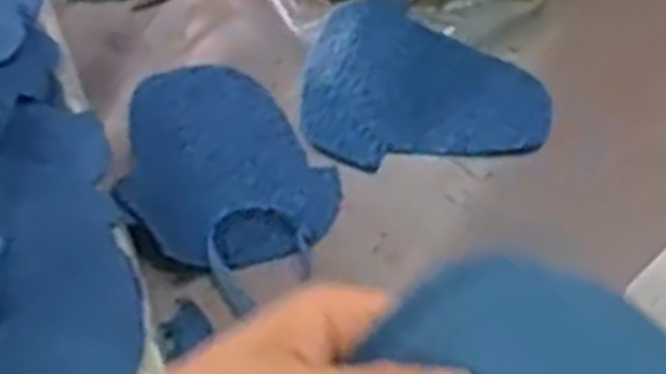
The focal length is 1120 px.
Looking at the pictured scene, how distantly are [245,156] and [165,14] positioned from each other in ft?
0.514

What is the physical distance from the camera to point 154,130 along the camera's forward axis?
71.2 centimetres

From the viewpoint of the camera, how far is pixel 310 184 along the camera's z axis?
67.2 centimetres

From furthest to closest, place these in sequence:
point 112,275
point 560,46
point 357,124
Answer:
point 560,46
point 357,124
point 112,275

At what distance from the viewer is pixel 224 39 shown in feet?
2.552

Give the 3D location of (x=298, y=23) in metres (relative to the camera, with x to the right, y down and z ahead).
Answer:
(-0.024, -0.112, 0.769)

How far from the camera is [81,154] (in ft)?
2.087

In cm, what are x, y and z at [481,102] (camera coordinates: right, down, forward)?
(9.5, -5.4, 71.4)

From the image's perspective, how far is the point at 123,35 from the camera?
2.541 feet

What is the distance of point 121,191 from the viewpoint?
66.6 cm

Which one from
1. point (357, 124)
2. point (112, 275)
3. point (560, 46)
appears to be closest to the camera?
point (112, 275)

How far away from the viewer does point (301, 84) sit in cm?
73.0

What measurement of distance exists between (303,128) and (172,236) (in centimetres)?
11.7

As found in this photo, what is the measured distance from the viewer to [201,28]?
785 mm

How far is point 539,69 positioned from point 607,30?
2.42 inches

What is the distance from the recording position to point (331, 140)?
0.697 meters

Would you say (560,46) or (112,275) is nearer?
(112,275)

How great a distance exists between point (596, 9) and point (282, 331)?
0.581 metres

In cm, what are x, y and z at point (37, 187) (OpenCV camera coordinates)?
(-15.1, 0.0, 59.1)

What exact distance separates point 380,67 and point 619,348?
17.66 inches

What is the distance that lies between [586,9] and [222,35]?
0.924 feet

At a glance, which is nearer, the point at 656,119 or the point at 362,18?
the point at 362,18
